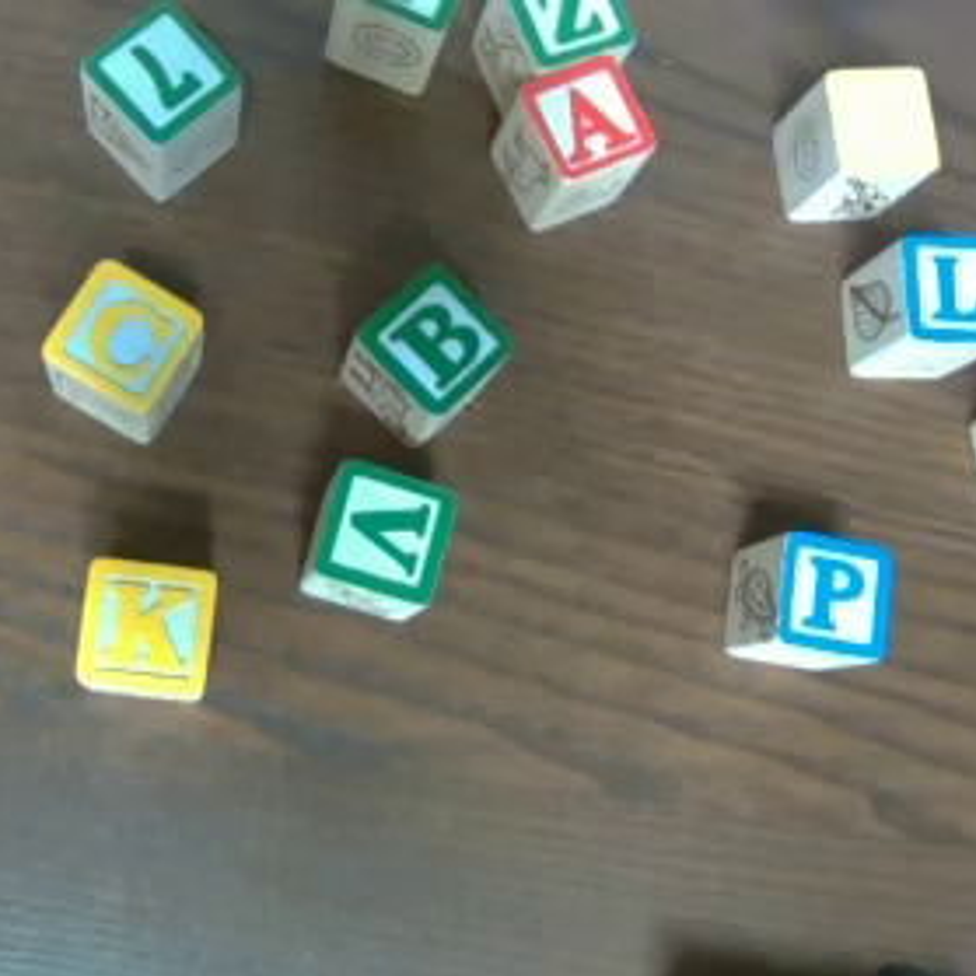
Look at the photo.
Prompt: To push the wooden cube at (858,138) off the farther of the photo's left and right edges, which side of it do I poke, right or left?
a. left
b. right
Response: b

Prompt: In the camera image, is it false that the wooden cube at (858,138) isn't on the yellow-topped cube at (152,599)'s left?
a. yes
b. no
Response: b

